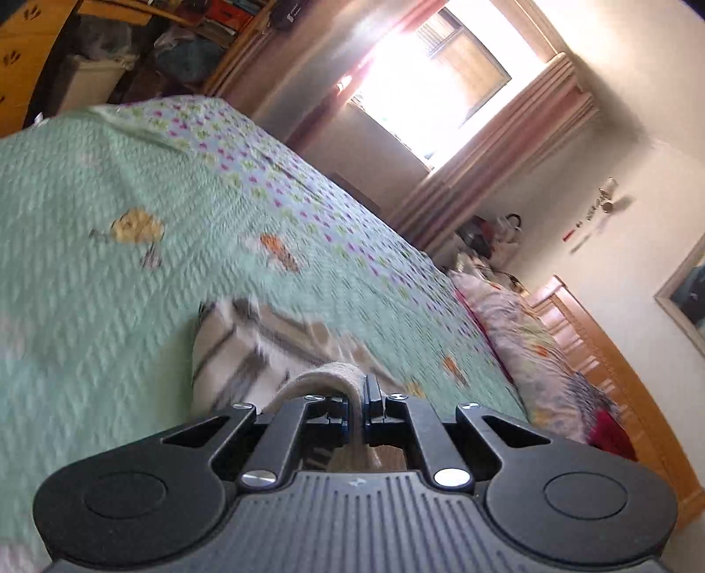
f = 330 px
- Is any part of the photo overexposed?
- Yes, the window is blown out by bright light.
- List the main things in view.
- A gripper, a striped cloth, a bed with a green bedspread, a pillow, a wooden headboard, curtains, a window and a framed picture are in view.
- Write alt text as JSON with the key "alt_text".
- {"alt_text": "A gripper holding striped fabric over a bed in a room with a bright window"}
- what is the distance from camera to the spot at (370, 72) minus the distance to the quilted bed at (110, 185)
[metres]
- 1.44 meters.
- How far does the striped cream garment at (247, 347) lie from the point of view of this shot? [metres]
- 0.37 meters.
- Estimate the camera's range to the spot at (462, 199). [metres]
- 2.38 meters.
